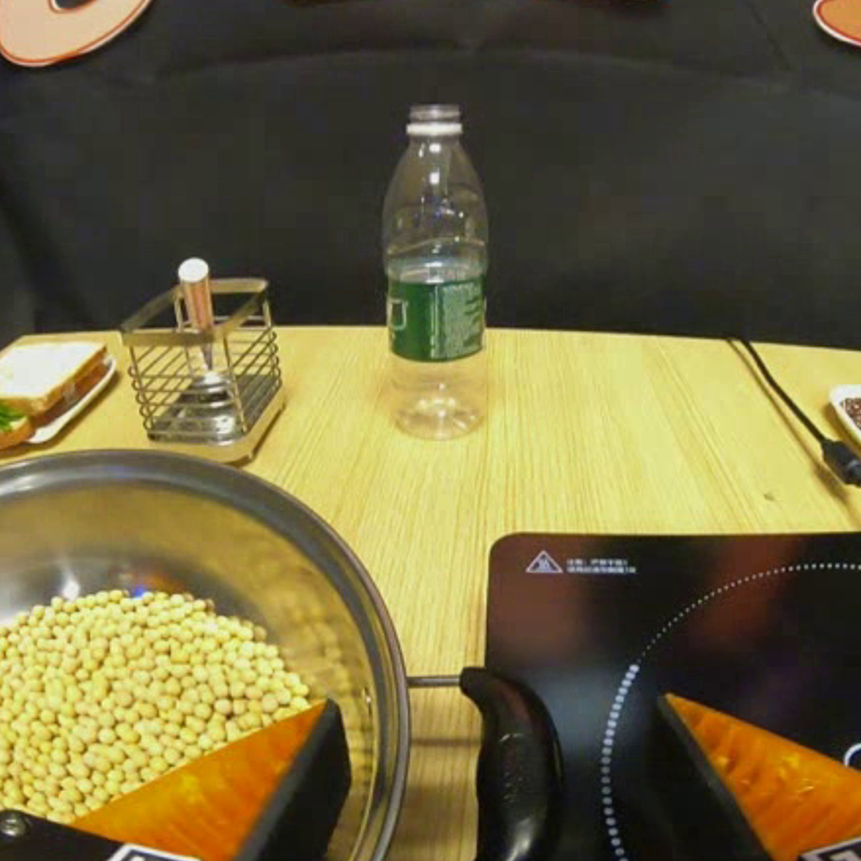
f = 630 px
[request] Do you know how wide the bottle at pixel (436, 193) is?
[reply] The estimated width of the bottle at pixel (436, 193) is 5.9 centimeters.
[request] Give me the range from the camera to the bottle at pixel (436, 193).
[reply] Measured from the camera, the bottle at pixel (436, 193) is 32.9 centimeters away.
